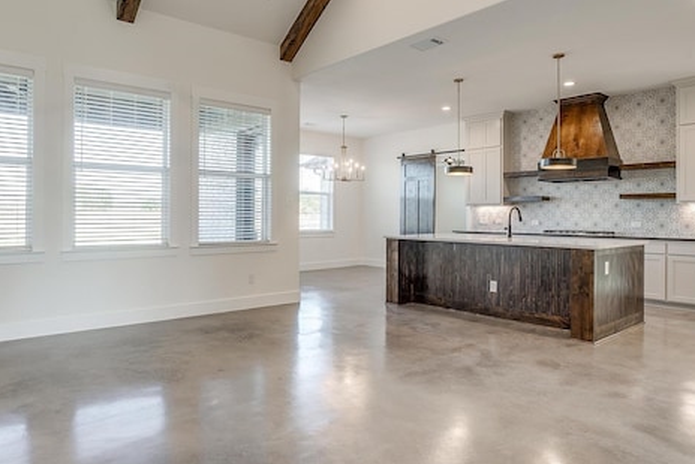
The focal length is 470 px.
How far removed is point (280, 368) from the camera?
3704 mm

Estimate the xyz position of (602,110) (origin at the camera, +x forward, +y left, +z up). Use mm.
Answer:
(7112, -3842, 1849)

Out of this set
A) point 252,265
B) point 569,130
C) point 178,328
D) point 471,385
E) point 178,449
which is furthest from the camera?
point 569,130

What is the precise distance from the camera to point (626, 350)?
4330 millimetres

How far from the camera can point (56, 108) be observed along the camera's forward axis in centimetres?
455

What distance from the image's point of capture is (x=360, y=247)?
37.5ft

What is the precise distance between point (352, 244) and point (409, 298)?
16.1ft

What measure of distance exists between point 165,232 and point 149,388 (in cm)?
244

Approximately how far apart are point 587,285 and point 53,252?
531cm

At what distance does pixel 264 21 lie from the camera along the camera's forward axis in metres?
5.64

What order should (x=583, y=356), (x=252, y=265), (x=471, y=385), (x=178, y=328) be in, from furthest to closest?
(x=252, y=265), (x=178, y=328), (x=583, y=356), (x=471, y=385)

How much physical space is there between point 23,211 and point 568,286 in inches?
218

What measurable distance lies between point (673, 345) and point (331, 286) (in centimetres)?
475

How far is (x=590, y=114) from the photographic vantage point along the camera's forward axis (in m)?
7.10

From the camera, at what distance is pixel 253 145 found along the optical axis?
6.07 metres

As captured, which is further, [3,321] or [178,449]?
[3,321]

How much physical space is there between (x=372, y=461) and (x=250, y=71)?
197 inches

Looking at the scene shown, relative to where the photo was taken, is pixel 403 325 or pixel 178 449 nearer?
pixel 178 449

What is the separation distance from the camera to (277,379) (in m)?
3.47

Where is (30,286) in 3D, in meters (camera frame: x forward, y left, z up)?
(4.48, 3.11, -0.53)

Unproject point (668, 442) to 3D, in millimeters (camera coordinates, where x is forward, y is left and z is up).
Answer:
(2604, -1735, -1135)

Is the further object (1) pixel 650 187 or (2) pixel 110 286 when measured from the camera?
(1) pixel 650 187

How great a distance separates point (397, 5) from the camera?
15.3 feet
